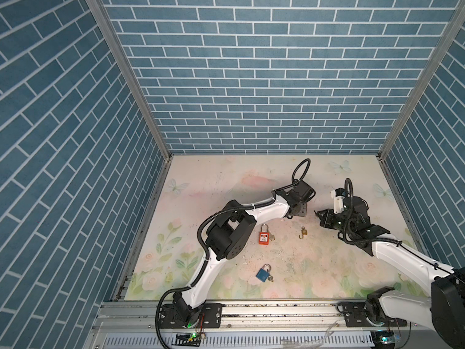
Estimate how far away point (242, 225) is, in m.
0.558
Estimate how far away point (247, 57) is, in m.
0.875
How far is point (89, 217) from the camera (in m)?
0.713
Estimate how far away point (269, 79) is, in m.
0.946
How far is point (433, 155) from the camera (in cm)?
90.1
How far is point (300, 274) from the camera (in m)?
0.843
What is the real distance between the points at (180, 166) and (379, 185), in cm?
102.0
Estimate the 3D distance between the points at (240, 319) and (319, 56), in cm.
98.7
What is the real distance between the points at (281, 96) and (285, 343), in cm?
92.3
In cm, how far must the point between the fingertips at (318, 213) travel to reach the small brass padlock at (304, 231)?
11.6
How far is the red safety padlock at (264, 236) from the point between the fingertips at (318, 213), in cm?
23.6
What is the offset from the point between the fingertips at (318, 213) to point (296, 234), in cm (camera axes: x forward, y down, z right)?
5.9, 10.1, -7.6
